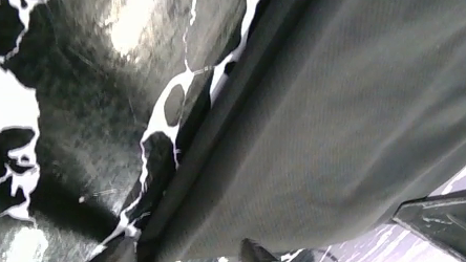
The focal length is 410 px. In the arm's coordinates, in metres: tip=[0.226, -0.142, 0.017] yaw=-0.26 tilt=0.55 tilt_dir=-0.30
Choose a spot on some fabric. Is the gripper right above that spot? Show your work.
Fabric: pixel (378, 74)
Going straight down, the gripper lands at: (178, 238)
Offset right in the picture ≈ 0.090 m
Offset up in the picture ≈ 0.037 m
Picture right, in the arm's axes = (cos(yaw), sin(yaw)) = (cos(-0.26), sin(-0.26)) = (0.966, -0.257)
Picture up, in the arm's axes = (-sin(yaw), cos(yaw)) = (0.257, 0.966)
Move = offset right · picture right + offset up · picture up = 0.090 · (0.966, -0.257) + 0.037 · (0.257, 0.966) = (0.096, 0.013) m
New position = tip + move = (0.226, -0.142) + (0.096, 0.013) = (0.322, -0.129) m
Length of the move = √(0.096² + 0.013²) = 0.097 m
Lined up (within 0.02 m)? 0.097 ≥ 0.02, so no
